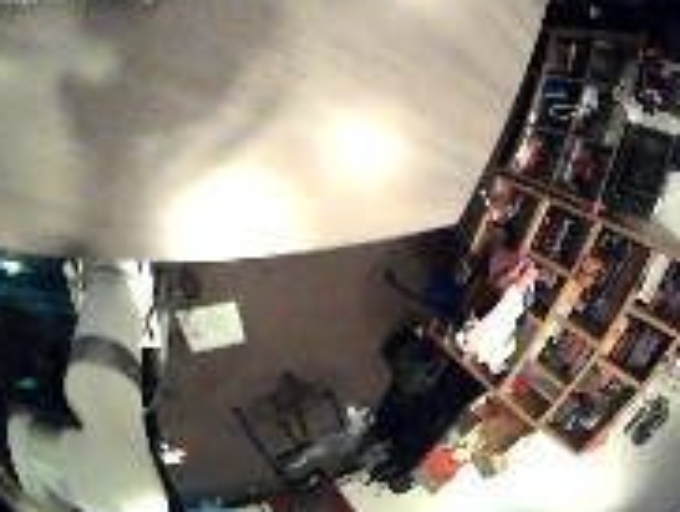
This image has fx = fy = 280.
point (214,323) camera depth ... 137 cm
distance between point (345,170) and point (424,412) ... 270 cm
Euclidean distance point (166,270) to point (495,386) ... 220 cm
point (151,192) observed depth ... 26 cm
